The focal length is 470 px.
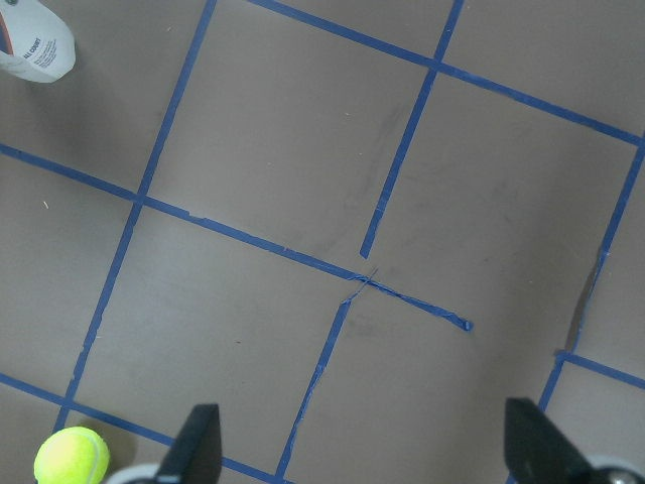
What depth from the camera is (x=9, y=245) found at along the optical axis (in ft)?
1.630

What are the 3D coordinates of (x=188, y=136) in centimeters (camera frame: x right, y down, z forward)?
(-14.1, -11.2, 49.0)

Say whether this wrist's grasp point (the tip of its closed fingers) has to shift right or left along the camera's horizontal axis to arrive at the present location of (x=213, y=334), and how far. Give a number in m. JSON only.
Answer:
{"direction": "left", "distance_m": 0.130}

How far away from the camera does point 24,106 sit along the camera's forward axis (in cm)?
49.2

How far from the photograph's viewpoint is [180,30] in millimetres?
486

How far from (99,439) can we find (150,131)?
32.2 centimetres

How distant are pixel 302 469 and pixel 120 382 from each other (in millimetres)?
217

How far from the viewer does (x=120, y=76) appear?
0.489 m

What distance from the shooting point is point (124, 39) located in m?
0.488

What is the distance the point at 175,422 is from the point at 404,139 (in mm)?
388

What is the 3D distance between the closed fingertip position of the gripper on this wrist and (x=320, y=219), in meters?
0.342

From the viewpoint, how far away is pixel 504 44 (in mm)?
483

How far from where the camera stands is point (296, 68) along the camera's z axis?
0.486 metres

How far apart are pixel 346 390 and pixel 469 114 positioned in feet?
1.043

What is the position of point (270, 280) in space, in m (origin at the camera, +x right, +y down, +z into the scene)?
(-0.056, 0.039, 0.495)

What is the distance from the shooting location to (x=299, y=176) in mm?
491

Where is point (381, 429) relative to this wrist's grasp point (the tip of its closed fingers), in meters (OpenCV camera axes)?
(0.050, 0.140, 0.340)

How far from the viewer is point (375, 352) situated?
49.7cm

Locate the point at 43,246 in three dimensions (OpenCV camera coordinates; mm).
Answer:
(-298, 3, 496)

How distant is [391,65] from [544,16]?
0.165m

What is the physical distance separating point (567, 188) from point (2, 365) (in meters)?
0.631

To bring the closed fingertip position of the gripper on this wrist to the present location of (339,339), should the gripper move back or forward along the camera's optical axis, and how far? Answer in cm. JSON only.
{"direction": "forward", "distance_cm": 33.7}
